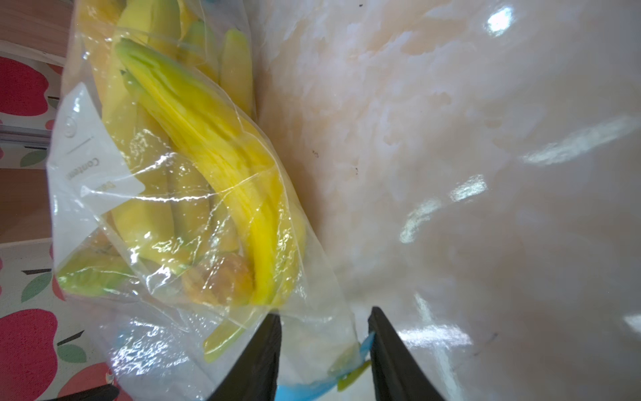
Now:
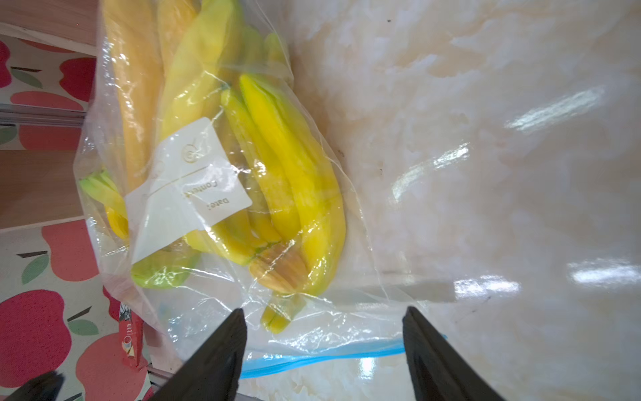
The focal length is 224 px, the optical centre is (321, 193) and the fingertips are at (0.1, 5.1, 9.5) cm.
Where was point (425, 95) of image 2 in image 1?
[400, 77]
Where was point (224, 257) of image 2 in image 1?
[154, 261]
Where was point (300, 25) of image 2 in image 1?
[278, 28]
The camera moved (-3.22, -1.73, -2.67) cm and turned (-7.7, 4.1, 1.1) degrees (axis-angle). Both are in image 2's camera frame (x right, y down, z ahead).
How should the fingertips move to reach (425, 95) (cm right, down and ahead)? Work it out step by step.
Match in image 1: (400, 77)
Lens distortion: small
Without the rotation = (400, 77) rotated by (7.7, -4.1, -1.1) degrees = (386, 38)
Shift in y = 38 − 95 = -57 px
Pixels from centre = 38 − 193 = -155 px
Depth = (focal length × move down − pixels from centre × move ahead) / shift = (224 × (-1.73) − (-155) × (-2.67)) / (-57) = (-387.52 − 413.85) / (-57) = -801.37 / (-57) = 14.1 cm
Right of the camera ≈ 6.5 cm
Down from the camera ≈ -5.8 cm
Offset = (right, down, depth) − fingertips = (6.5, -5.8, 14.1) − (0.1, 5.1, 9.5) = (6.4, -10.9, 4.6) cm
Would closing now pinch that exact spot? no
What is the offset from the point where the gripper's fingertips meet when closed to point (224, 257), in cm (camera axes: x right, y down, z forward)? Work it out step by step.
Match in image 1: (154, 261)
Lens distortion: small
Without the rotation = (154, 261) rotated by (7.7, -4.1, -1.1) degrees = (135, 236)
Shift in x = 135 − 224 = -89 px
Pixels from centre = 135 − 321 = -186 px
Depth = (focal length × move right − pixels from centre × move ahead) / shift = (224 × (-3.22) − (-186) × (-2.67)) / (-89) = (-721.28 − 496.62) / (-89) = -1217.9 / (-89) = 13.7 cm
Right of the camera ≈ -5.9 cm
Down from the camera ≈ 3.6 cm
Offset = (right, down, depth) − fingertips = (-5.9, 3.6, 13.7) − (0.1, 5.1, 9.5) = (-6.0, -1.5, 4.2) cm
Would closing now pinch that exact spot? no
